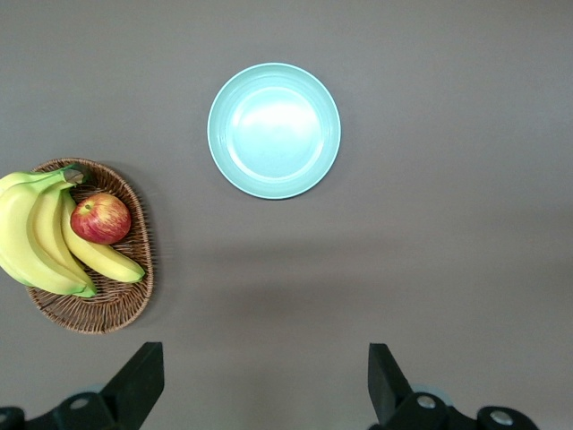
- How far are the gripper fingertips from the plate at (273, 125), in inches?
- 16.5 inches away.
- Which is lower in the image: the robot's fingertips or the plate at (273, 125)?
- In the image, the robot's fingertips appear lower than the plate at (273, 125).
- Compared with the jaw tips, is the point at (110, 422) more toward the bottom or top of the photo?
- The point at (110, 422) is nearer the bottom of the photo than the jaw tips.
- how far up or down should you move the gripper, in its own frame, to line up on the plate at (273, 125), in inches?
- It's 6.7 inches up.
